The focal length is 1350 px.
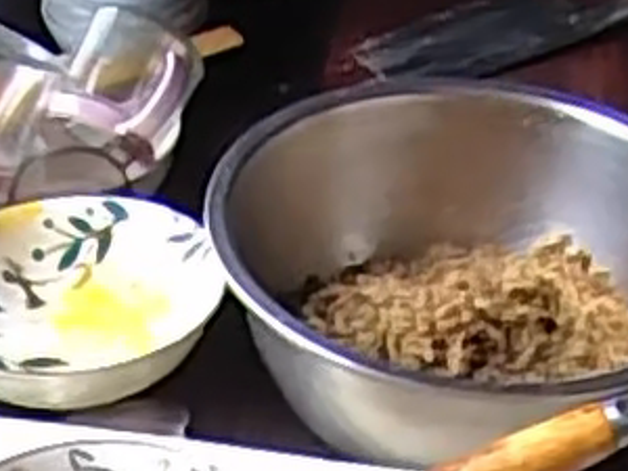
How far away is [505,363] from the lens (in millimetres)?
725

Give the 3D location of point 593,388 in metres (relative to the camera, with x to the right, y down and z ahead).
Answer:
(0.133, 0.073, 0.641)

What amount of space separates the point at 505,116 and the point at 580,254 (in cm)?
10.1

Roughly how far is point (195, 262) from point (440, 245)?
172 mm

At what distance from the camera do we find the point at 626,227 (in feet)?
2.758

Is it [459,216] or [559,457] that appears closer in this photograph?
[559,457]

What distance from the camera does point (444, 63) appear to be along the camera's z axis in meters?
1.090

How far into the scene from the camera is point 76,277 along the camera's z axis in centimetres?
85.1

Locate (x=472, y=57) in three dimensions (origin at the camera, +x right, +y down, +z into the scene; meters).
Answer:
(0.127, -0.143, 1.091)

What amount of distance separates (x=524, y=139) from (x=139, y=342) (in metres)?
0.275

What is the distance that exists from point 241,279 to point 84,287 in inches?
7.02

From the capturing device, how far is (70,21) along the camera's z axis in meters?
1.017

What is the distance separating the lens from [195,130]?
1.059 metres

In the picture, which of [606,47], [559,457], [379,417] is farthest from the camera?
[606,47]

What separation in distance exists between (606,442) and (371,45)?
0.557 meters

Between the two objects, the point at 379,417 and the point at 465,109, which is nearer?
the point at 379,417

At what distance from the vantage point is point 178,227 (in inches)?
33.15

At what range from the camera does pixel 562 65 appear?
1.084 meters

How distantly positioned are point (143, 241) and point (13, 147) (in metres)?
0.129

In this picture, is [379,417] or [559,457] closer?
[559,457]

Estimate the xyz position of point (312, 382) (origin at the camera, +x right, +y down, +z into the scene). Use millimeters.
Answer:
(-1, 75, 694)

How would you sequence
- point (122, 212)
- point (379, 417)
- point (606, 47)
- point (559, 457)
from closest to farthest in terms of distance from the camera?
point (559, 457)
point (379, 417)
point (122, 212)
point (606, 47)

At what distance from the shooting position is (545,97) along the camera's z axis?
33.50 inches
